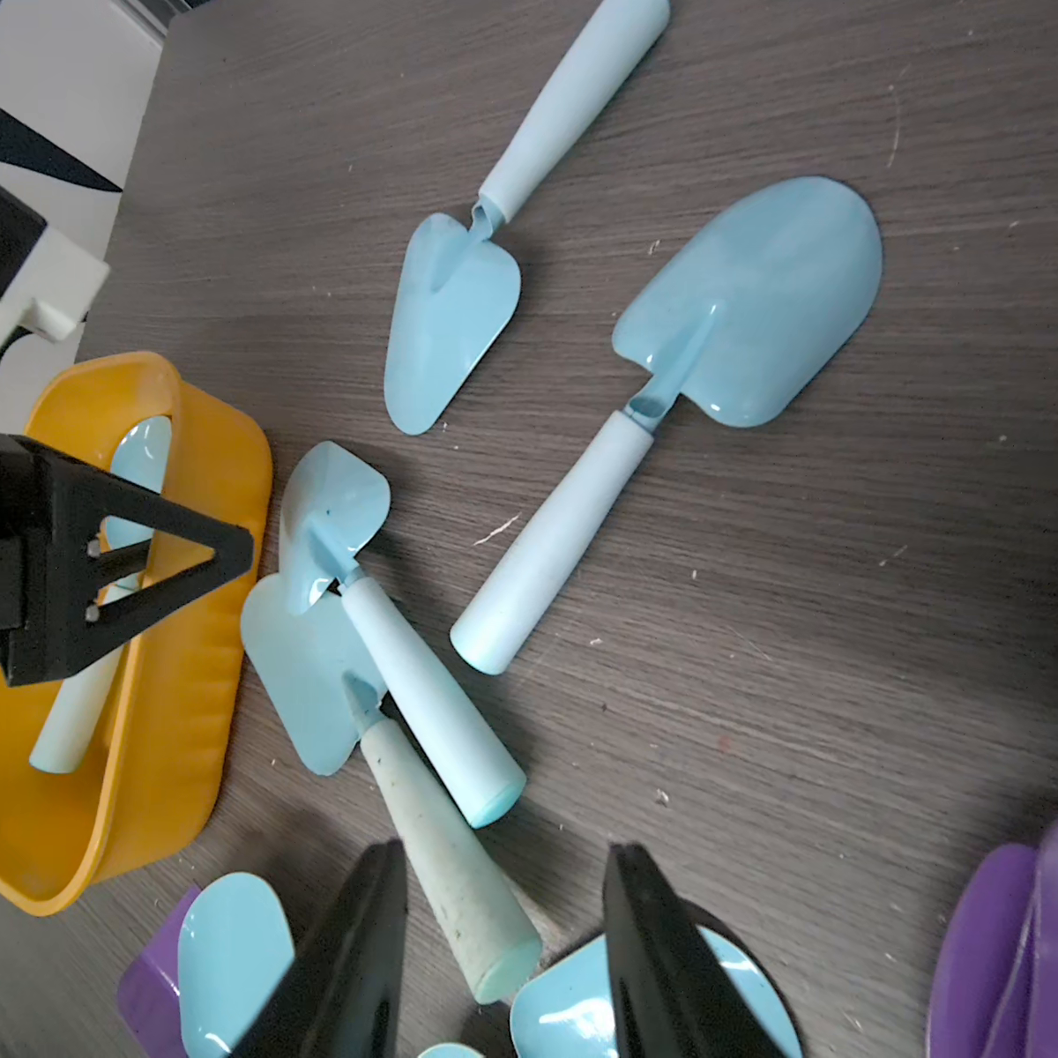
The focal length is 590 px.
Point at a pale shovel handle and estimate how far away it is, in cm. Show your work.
Position in the image: (450, 880)
Edge pixels: (387, 719), (518, 990)
Size in pixels = sqrt((518 - 387)^2 + (990 - 719)^2) = 301 px
True size ≈ 10.2 cm
Distance = focal length * true size / size in pixels = 590 * 10.2 / 301 = 20.0 cm
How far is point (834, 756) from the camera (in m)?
0.176
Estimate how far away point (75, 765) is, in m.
0.326
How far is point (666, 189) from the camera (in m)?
0.239
